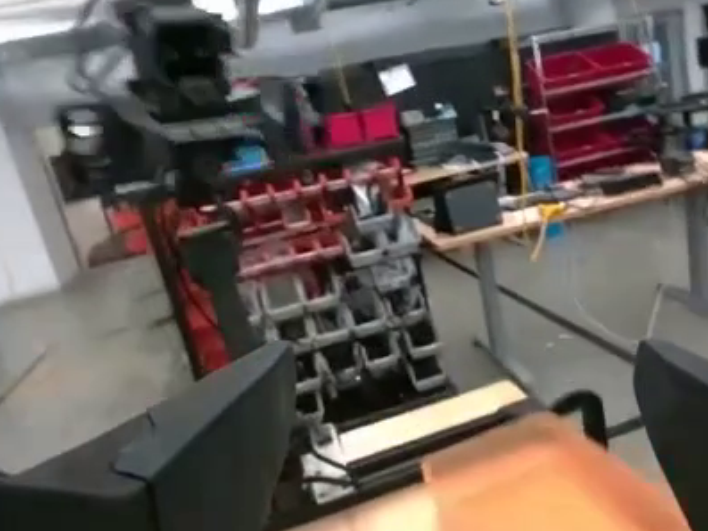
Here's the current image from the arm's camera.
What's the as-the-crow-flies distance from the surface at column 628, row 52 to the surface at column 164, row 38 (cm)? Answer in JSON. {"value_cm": 596.4}
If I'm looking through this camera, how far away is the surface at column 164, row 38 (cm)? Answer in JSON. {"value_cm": 42.4}
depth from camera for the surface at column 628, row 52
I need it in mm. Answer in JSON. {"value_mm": 5329}
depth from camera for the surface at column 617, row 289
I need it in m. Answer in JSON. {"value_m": 3.516}
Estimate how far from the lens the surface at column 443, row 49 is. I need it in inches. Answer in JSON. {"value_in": 215.2}
